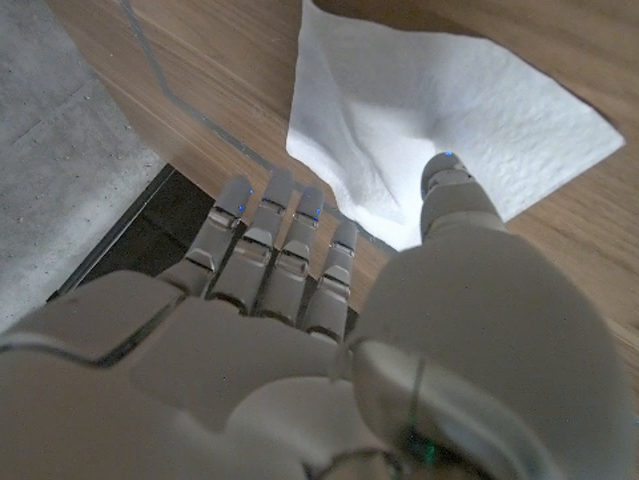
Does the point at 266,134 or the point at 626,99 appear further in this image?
the point at 266,134

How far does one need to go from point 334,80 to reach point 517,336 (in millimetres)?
154

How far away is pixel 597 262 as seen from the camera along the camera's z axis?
6.13 inches

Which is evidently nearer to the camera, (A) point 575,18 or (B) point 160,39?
(A) point 575,18

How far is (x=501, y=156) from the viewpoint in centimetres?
14.1

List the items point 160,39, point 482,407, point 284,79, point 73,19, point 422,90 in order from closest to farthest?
1. point 482,407
2. point 422,90
3. point 284,79
4. point 160,39
5. point 73,19

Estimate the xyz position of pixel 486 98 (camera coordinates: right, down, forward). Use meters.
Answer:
(0.068, -0.054, 0.129)

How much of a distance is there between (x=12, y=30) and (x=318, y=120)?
1.458 ft

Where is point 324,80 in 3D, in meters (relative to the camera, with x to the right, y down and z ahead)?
(0.002, -0.084, 0.174)

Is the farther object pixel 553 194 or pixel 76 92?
pixel 76 92

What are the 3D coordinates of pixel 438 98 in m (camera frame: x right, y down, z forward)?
(0.053, -0.059, 0.140)

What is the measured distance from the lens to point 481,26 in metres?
0.11

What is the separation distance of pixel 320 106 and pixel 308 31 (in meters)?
0.04

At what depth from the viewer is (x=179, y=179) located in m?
0.62

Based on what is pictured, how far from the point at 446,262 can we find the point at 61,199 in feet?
2.21

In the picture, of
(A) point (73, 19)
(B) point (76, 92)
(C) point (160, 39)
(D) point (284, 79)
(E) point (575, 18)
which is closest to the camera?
(E) point (575, 18)

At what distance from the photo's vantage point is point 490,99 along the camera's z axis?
0.13 meters

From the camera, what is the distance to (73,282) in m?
0.54

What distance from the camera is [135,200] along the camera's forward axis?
60.2 cm

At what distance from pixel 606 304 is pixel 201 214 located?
0.58 meters

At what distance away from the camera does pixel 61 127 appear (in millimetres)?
449

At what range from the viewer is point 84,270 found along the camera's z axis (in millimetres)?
552

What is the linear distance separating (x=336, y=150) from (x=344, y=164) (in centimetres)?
1.1
